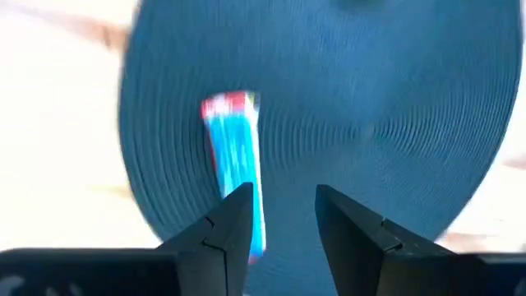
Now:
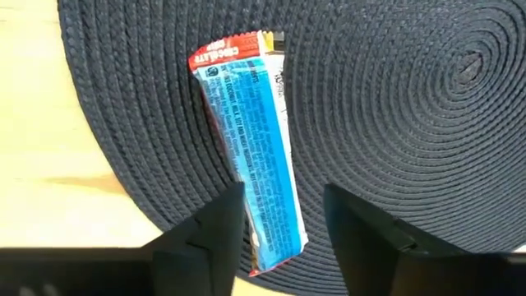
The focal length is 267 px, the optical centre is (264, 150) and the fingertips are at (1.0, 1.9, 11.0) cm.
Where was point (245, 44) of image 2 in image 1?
[237, 102]
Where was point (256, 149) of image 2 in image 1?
[239, 168]
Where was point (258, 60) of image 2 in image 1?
[244, 110]
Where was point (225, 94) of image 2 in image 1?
[222, 127]
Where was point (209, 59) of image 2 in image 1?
[214, 107]
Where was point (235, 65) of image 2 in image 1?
[230, 113]
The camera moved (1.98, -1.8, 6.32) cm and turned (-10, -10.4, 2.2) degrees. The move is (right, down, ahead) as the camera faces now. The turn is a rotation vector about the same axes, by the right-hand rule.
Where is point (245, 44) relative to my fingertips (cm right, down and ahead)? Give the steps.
Match in image 1: (237, 102)
Lens distortion: small
With the camera's turn undone = (237, 102) rotated by (10, 10.4, -2.2) degrees = (283, 52)
Parallax in x = 283 - 245 = 38 px
Pixels from centre = 283 - 264 = 19 px
Depth = (focal length * move right - pixels from centre * move ahead) / parallax = (267 * 1.98 - 19 * 6.32) / 38 = (528.66 - 120.08) / 38 = 408.58 / 38 = 10.8 cm
Right of the camera = (x - centre x) * depth / focal length = (245 - 264) * 10.8 / 267 = -0.8 cm
Down from the camera = (y - centre y) * depth / focal length = (44 - 150) * 10.8 / 267 = -4.3 cm
Offset = (right, down, depth) - fingertips = (-0.8, -4.3, 10.8) - (1.0, 1.9, 11.0) = (-1.8, -6.2, -0.2) cm
Between the fingers? no
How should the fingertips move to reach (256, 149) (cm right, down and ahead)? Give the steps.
Match in image 1: (239, 168)
Lens distortion: small
With the camera's turn undone = (239, 168) rotated by (10, 10.4, -2.2) degrees = (288, 121)
Parallax in x = 288 - 256 = 32 px
Pixels from centre = 288 - 264 = 24 px
Depth = (focal length * move right - pixels from centre * move ahead) / parallax = (267 * 1.98 - 24 * 6.32) / 32 = (528.66 - 151.68) / 32 = 376.98 / 32 = 11.8 cm
Right of the camera = (x - centre x) * depth / focal length = (256 - 264) * 11.8 / 267 = -0.4 cm
Down from the camera = (y - centre y) * depth / focal length = (149 - 150) * 11.8 / 267 = 0.0 cm
Offset = (right, down, depth) - fingertips = (-0.4, 0.0, 11.8) - (1.0, 1.9, 11.0) = (-1.4, -1.9, 0.8) cm
Between the fingers? maybe
